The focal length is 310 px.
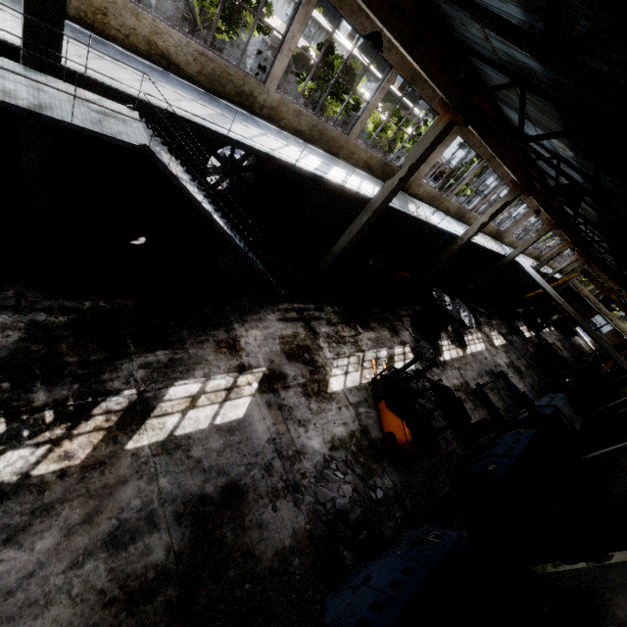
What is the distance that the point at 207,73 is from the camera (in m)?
8.79

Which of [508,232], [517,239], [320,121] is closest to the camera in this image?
[320,121]

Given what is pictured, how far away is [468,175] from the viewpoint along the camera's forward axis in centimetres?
1864

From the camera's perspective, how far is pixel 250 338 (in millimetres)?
9617

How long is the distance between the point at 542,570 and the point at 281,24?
42822mm

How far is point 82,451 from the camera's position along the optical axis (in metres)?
5.62

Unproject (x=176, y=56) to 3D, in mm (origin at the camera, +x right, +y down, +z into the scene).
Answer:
(-3569, -6716, 8188)

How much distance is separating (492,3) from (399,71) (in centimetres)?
437

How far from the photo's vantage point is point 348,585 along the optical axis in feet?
20.8

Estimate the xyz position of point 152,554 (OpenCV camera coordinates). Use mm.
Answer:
(-2719, 4058, 5289)

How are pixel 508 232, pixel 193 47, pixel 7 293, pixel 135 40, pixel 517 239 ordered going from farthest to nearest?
pixel 517 239, pixel 508 232, pixel 193 47, pixel 135 40, pixel 7 293

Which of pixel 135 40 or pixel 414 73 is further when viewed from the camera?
pixel 414 73

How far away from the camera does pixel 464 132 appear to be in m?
15.4

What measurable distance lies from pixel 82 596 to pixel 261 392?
487 cm

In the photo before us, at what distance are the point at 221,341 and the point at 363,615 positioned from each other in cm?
660

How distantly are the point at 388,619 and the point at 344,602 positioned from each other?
0.93 meters

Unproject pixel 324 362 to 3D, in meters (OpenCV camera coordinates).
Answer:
(0.39, 1.71, 10.87)

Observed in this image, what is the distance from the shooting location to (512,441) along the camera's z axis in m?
12.1

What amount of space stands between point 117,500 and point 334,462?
501 cm

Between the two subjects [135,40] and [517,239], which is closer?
[135,40]

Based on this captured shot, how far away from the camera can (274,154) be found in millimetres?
9047

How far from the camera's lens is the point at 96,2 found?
270 inches

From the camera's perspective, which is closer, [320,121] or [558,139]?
[320,121]
